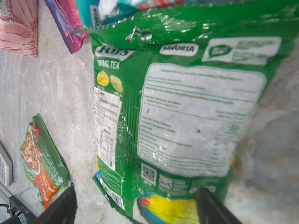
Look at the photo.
(1) How far do I need to slide sideways to line up with the noodle-picture packet at pixel (41, 158) in mm? A rough figure will do.
Solution: 148 millimeters to the left
(2) Give the fingertip-relative position of the green packet at pixel (178, 113), gripper frame. (in mm) A rough figure will do.
Solution: 24 millimeters to the right, then 46 millimeters up, then 14 millimeters forward
(3) Forward gap along the approach axis between gripper tips and the noodle-picture packet at pixel (41, 158) in mm? A rough figure will do.
Solution: 122 millimeters
